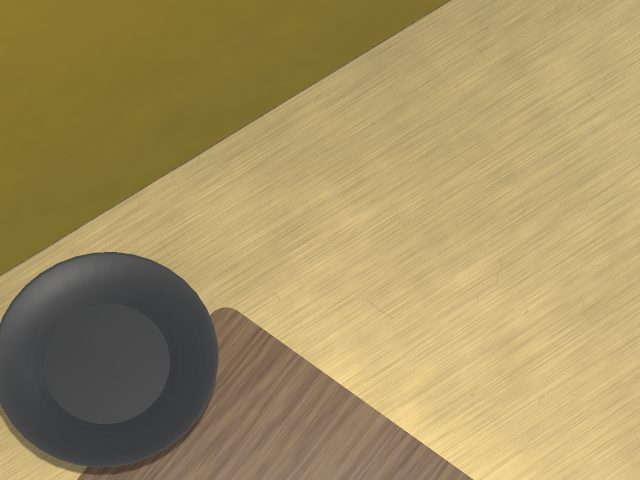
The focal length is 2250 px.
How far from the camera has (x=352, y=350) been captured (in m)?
1.61

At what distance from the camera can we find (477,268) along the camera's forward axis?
64.24 inches

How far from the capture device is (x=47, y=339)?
63.13 inches

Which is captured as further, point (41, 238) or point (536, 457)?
point (41, 238)

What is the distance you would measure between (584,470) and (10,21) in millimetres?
576

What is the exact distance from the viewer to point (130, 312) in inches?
63.47

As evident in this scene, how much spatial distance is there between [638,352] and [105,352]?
0.38m

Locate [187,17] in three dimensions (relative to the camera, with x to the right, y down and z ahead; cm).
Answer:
(-11.5, -19.4, 196.1)

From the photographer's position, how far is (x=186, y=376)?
1.59 meters

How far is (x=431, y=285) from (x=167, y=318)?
0.19m

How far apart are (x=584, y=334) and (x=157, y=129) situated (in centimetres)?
64.0

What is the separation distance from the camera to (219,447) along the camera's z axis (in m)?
1.58

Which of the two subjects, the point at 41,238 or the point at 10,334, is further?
the point at 41,238

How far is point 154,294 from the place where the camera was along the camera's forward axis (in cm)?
161.0

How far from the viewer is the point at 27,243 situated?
2166mm

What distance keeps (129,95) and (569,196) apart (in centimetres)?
52.2

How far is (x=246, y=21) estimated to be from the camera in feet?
6.70

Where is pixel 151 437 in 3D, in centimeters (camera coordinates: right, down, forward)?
(-11.7, 13.8, 157.0)

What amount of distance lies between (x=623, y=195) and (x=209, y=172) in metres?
0.30

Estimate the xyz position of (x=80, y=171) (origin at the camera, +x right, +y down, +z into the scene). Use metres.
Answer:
(-0.223, -0.064, 2.099)
